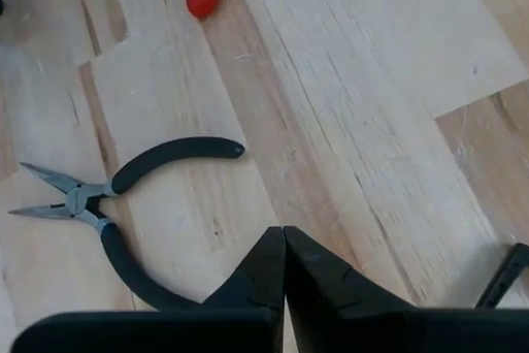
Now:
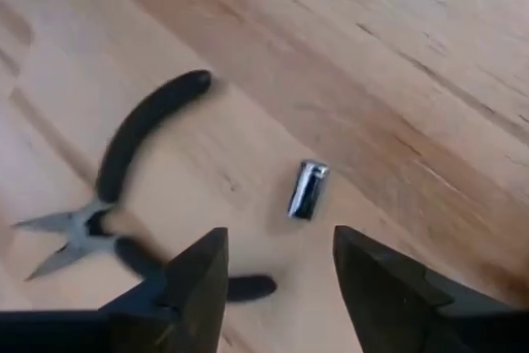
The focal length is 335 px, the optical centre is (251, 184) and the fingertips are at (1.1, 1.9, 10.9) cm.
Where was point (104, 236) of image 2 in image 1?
[98, 215]
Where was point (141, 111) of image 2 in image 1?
[180, 144]
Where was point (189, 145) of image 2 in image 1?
[201, 185]
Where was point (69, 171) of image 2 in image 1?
[96, 150]
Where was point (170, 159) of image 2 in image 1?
[181, 188]
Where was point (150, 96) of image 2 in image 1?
[193, 138]
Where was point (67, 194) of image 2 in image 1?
[85, 167]
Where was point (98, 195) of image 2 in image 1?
[111, 183]
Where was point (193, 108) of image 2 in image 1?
[218, 161]
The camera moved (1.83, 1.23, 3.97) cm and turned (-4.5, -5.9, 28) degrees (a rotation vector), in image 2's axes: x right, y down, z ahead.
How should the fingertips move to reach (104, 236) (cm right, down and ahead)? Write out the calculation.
In image 1: (98, 215)
Lens distortion: small
Corrected for the turn = (98, 215) rotated by (4.5, 5.9, -28) degrees = (162, 246)
Disparity in x = 162 - 104 = 58 px
Pixels from centre = 162 - 251 = -89 px
Depth = (focal length × move right - pixels from centre × move ahead) / disparity = (335 × 1.83 - (-89) × 3.97) / 58 = (613.05 - (-353.33)) / 58 = 966.38 / 58 = 16.7 cm
Right of the camera = (x - centre x) × depth / focal length = (104 - 251) × 16.7 / 335 = -7.3 cm
Down from the camera = (y - centre y) × depth / focal length = (236 - 184) × 16.7 / 335 = 2.6 cm
From the fingertips = (right, down, depth) - fingertips = (-7.3, 2.6, 16.7) - (1.1, 1.9, 10.9) = (-8.4, 0.7, 5.8) cm
Between the fingers? no
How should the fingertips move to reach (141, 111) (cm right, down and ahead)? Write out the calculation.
In image 1: (180, 144)
Lens distortion: small
Corrected for the turn = (180, 144) rotated by (4.5, 5.9, -28) degrees = (197, 149)
Disparity in x = 197 - 141 = 56 px
Pixels from centre = 197 - 251 = -54 px
Depth = (focal length × move right - pixels from centre × move ahead) / disparity = (335 × 1.83 - (-54) × 3.97) / 56 = (613.05 - (-214.38)) / 56 = 827.43 / 56 = 14.8 cm
Right of the camera = (x - centre x) × depth / focal length = (141 - 251) × 14.8 / 335 = -4.9 cm
Down from the camera = (y - centre y) × depth / focal length = (111 - 184) × 14.8 / 335 = -3.2 cm
From the fingertips = (right, down, depth) - fingertips = (-4.9, -3.2, 14.8) - (1.1, 1.9, 10.9) = (-6.0, -5.1, 3.9) cm
Between the fingers? no
